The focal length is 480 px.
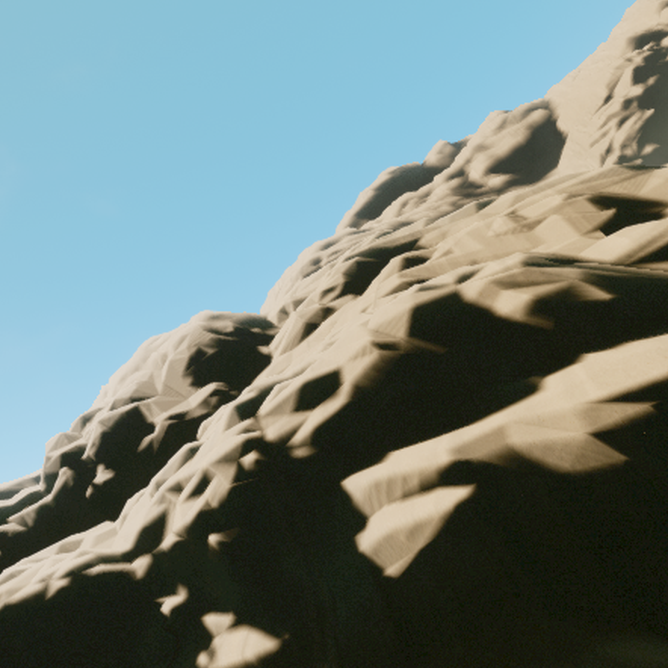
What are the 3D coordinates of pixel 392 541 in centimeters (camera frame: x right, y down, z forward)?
(83, 292, 686)

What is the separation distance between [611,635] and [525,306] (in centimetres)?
456

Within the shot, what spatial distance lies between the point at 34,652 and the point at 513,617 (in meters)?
8.90

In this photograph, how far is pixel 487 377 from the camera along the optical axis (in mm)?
8226

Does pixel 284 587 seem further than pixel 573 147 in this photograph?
No

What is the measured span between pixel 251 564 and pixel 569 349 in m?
6.64

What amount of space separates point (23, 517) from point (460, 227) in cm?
1753

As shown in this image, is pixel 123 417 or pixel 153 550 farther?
pixel 123 417

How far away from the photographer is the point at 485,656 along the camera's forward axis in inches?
240

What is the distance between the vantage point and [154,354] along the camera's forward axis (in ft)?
72.0

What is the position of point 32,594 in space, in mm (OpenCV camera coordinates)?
(-6053, 5240, 10191)

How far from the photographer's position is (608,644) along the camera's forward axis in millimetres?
5391

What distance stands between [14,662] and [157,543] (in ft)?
10.1

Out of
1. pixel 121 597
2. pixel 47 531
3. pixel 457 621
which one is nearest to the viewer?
pixel 457 621

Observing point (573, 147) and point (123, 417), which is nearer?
point (123, 417)

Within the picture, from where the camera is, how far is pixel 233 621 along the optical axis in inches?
343

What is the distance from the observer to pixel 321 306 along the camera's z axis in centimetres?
1664

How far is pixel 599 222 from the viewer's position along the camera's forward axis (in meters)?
11.1

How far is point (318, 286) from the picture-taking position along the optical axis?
1878 cm

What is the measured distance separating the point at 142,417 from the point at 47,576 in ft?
23.5

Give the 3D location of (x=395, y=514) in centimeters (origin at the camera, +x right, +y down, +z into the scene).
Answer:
(89, 257, 695)

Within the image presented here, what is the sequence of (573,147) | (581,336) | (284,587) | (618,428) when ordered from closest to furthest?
(618,428) → (581,336) → (284,587) → (573,147)

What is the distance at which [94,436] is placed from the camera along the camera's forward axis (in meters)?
17.4
